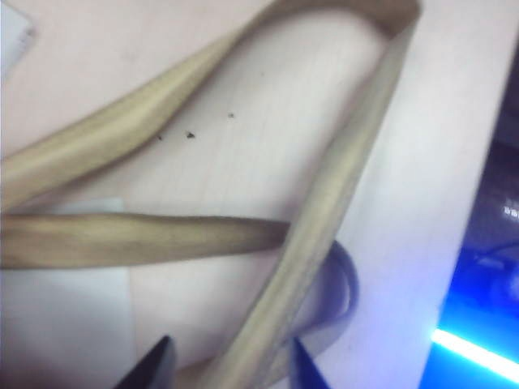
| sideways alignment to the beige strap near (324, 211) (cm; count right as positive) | 3 |
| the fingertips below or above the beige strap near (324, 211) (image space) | below |
